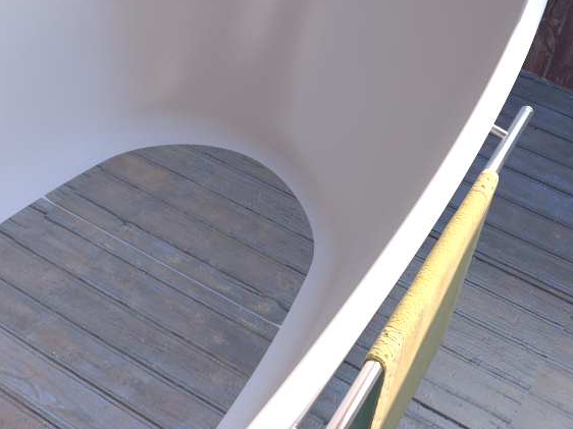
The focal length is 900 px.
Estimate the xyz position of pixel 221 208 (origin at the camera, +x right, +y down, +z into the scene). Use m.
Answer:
(-0.14, -0.01, 1.92)

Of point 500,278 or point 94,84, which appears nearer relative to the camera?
point 500,278

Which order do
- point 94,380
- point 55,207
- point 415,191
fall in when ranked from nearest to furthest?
point 415,191, point 94,380, point 55,207

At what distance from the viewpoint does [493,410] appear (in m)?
1.61

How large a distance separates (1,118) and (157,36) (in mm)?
401

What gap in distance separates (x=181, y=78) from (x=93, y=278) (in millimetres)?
555

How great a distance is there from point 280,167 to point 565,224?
628 mm

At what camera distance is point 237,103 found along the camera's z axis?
208 centimetres

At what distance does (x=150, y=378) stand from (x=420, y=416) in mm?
484

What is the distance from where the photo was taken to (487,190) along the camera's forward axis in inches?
46.7

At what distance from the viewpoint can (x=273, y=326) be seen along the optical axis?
5.59 feet

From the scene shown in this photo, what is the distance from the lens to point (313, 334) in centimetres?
162

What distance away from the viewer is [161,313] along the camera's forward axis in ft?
5.59

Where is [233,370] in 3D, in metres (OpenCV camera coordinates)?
(-0.10, 0.28, 1.62)

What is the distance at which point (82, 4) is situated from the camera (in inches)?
75.4

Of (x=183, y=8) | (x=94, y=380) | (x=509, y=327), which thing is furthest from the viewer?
(x=183, y=8)

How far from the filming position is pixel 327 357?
0.86 m

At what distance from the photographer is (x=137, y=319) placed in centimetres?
169

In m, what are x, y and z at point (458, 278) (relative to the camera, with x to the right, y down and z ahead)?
(0.24, 0.09, 1.26)

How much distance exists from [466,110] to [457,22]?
453 millimetres

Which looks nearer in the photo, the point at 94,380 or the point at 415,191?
the point at 415,191

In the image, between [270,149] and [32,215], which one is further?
[270,149]

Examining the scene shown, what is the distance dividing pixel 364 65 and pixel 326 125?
6.1 inches
